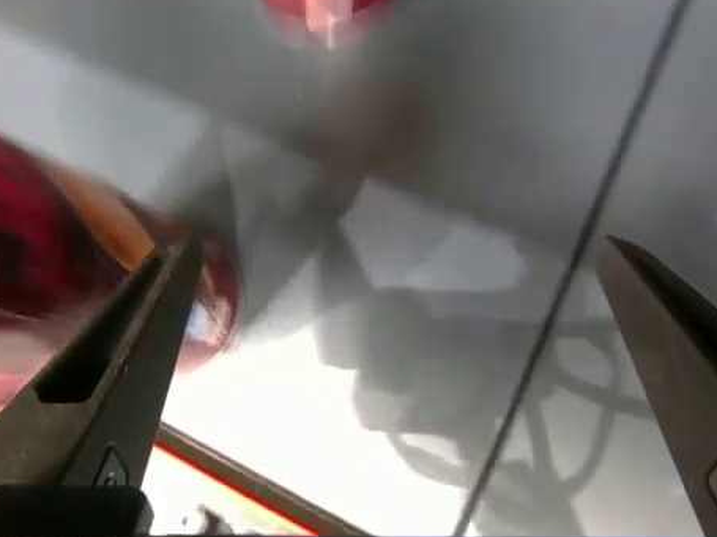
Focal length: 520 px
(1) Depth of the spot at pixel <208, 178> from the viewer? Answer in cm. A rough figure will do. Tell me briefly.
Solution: 23 cm, roughly.
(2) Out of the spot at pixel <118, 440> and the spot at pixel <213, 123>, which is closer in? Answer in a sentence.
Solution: The nearer one is the spot at pixel <118, 440>.
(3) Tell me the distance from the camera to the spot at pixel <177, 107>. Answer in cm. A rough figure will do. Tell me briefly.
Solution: Around 24 cm.
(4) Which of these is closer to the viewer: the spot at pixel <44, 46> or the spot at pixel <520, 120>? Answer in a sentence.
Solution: The spot at pixel <520, 120> is nearer.
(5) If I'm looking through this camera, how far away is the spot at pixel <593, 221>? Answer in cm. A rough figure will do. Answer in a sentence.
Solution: The spot at pixel <593, 221> sits about 21 cm away.
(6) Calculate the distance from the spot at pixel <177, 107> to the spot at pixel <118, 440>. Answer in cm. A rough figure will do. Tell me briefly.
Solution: Roughly 20 cm in a straight line.
